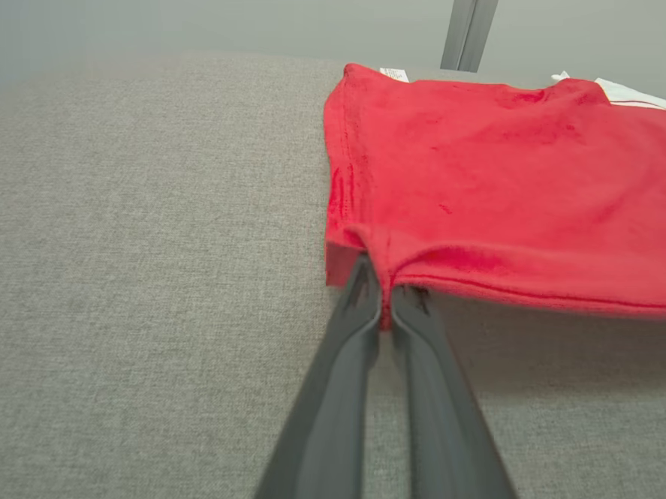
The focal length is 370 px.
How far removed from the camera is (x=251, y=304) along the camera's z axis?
0.181 m

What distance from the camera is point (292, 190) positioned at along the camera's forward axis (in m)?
0.230

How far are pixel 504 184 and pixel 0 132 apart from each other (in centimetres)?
36.9

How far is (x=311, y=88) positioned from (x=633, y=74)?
2.339 ft

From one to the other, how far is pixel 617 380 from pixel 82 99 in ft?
1.371

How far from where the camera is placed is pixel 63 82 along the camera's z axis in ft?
1.118

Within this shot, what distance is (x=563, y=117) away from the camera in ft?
0.955

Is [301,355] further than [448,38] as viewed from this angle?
No

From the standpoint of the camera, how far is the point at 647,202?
22.7 cm

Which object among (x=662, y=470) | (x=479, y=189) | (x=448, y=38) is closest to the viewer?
(x=662, y=470)

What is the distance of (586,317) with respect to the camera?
0.174m

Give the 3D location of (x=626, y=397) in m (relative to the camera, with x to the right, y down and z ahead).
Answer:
(0.136, 0.069, 0.153)

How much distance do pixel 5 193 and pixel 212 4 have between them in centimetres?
53.9

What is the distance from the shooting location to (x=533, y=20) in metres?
0.591

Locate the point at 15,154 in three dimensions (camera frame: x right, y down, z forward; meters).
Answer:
(-0.216, -0.065, 0.262)

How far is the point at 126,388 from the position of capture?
160mm

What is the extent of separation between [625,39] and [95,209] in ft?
2.793

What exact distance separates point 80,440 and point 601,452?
0.694ft

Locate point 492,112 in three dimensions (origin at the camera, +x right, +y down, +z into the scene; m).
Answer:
(0.137, -0.118, 0.296)

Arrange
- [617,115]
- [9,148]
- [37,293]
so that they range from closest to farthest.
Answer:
[37,293] < [9,148] < [617,115]

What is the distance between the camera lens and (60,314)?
0.179 metres
